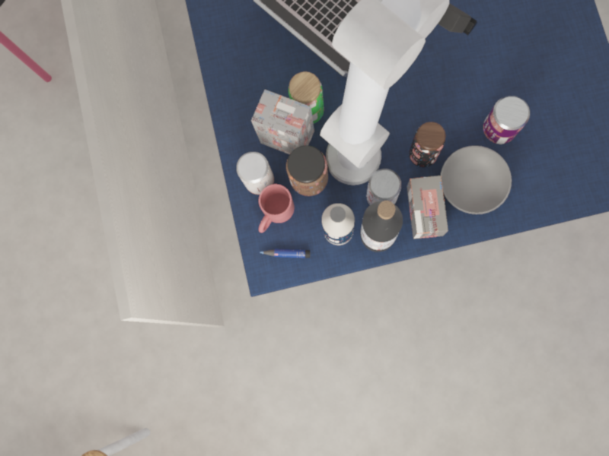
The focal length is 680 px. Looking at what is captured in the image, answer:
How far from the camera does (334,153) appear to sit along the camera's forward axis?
147.2 centimetres

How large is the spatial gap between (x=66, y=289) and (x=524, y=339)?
147.9cm

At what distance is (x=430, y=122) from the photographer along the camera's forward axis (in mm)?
1359

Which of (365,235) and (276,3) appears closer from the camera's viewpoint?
(365,235)

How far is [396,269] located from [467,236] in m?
0.718

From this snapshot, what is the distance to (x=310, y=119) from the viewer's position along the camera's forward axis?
1.418 metres

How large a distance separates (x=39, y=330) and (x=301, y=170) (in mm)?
1274

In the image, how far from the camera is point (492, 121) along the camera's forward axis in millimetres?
1407

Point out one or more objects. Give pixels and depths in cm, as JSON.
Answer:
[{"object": "marker", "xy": [288, 253], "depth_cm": 146.0}, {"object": "box", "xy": [427, 207], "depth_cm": 140.2}, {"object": "can", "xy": [384, 186], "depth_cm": 136.5}, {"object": "jar", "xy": [307, 93], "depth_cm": 137.7}]

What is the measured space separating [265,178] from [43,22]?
1.425 meters

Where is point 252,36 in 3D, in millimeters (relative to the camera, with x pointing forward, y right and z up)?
(1563, -120, 442)

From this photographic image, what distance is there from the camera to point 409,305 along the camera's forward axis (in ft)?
7.045

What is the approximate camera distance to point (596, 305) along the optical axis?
83.26 inches

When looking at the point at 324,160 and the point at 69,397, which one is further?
the point at 69,397

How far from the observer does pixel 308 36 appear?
1428 millimetres

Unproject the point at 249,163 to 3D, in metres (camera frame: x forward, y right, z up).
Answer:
(1.389, -0.113, 0.134)

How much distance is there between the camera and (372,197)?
4.567 feet

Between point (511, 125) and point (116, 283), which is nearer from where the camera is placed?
point (116, 283)
